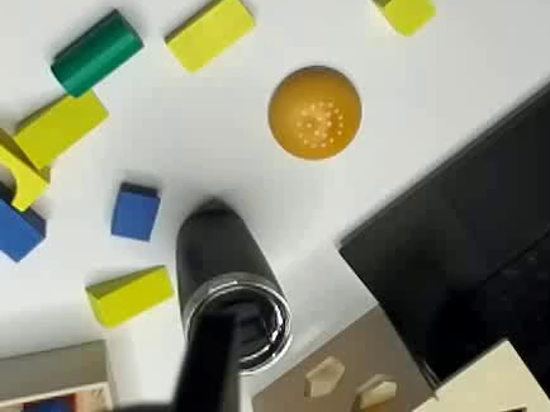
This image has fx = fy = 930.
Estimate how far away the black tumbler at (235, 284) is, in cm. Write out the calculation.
Physical size ≈ 6.6 cm
Endpoints: (183, 311), (269, 268)
Size in the image = sqrt((269 - 183)^2 + (311 - 268)^2) = 96 px
Distance = focal length * physical size / size in the image = 930 * 6.6 / 96 = 63.9 cm
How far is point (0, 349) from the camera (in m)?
0.728
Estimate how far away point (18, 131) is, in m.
0.652
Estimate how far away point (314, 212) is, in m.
0.736
